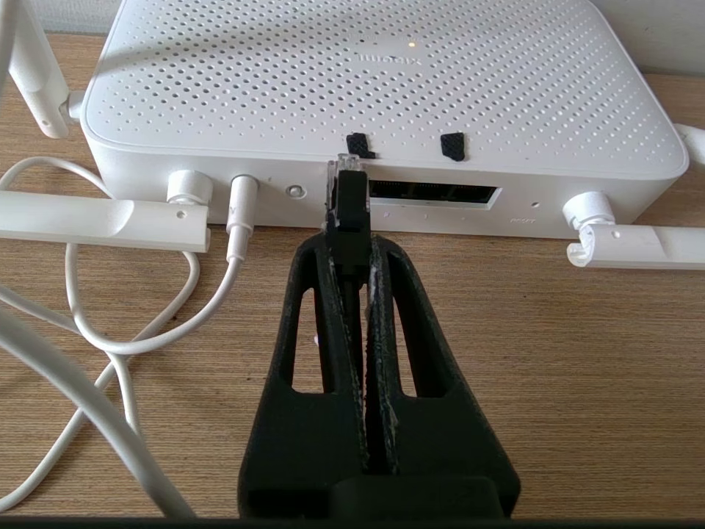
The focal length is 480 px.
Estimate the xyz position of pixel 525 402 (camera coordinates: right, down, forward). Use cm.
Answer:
(5.2, 4.2, 15.0)

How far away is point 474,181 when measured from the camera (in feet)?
0.519

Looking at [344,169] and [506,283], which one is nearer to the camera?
[344,169]

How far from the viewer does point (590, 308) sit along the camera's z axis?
0.174 m

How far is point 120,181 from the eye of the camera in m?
0.148

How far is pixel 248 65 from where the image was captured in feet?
0.534

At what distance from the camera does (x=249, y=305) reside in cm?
15.5

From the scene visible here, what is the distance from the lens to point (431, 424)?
0.077 m

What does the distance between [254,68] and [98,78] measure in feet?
0.171

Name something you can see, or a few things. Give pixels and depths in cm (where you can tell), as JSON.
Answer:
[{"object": "flat white perforated router", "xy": [380, 81], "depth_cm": 16.7}, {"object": "ethernet cable", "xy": [346, 199]}]

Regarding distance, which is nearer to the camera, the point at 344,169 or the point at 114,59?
the point at 344,169

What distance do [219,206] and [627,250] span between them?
0.131 m

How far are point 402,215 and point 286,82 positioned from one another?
61mm

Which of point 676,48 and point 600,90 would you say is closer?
point 600,90

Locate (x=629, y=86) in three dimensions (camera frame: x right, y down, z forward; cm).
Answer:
(10.1, -6.5, 18.6)

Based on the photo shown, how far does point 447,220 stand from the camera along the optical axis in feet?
0.575

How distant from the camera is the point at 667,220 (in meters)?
0.201

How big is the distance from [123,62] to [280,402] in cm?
13.7
